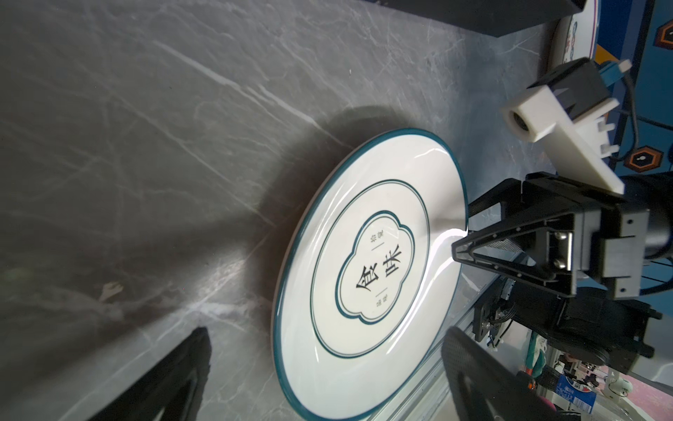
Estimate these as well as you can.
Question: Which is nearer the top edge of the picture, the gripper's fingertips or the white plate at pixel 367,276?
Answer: The white plate at pixel 367,276.

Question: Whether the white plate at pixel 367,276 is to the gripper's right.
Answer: Yep.

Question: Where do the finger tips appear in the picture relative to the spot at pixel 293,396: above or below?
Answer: Above.

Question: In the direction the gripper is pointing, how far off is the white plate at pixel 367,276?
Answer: 72 millimetres.

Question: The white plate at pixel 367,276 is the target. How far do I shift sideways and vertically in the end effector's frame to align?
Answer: Right by 29 millimetres, then down by 35 millimetres.

